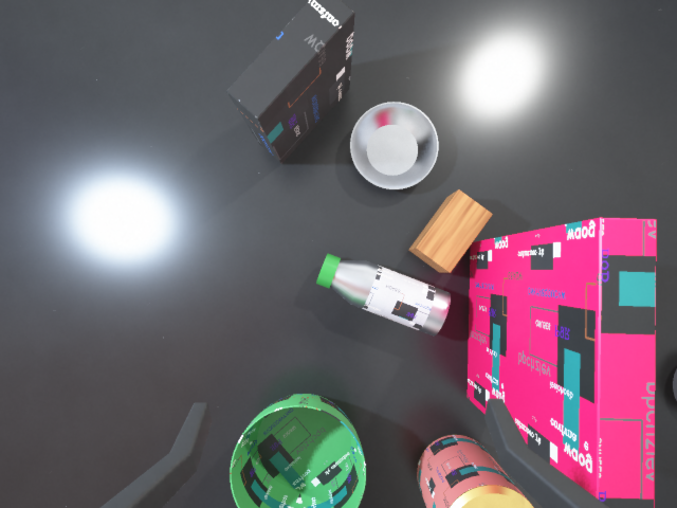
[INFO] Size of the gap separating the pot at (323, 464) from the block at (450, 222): 0.154 m
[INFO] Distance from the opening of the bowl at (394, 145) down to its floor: 0.016 m
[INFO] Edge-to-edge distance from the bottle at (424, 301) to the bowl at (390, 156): 0.069 m
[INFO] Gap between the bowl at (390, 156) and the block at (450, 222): 0.029 m
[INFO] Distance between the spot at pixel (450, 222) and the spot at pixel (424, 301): 0.072 m
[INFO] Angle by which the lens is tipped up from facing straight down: 2 degrees
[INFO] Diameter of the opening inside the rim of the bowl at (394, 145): 0.080 m
